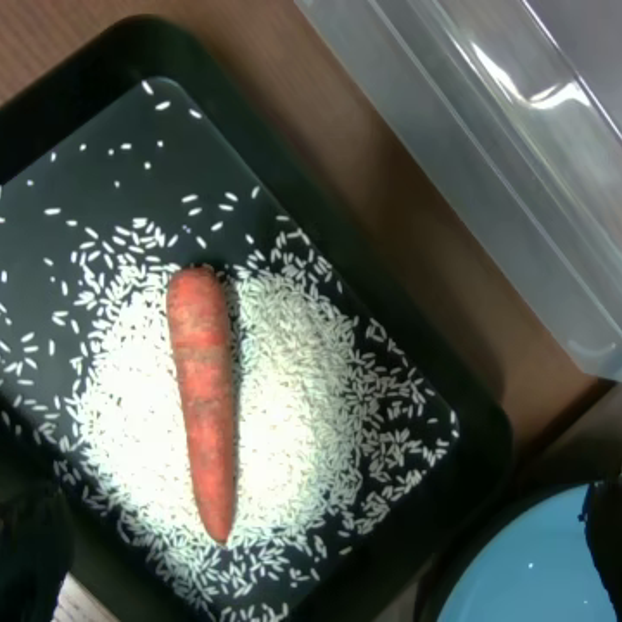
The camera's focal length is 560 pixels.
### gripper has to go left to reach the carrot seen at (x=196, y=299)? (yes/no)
yes

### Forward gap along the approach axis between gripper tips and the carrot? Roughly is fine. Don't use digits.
sixteen centimetres

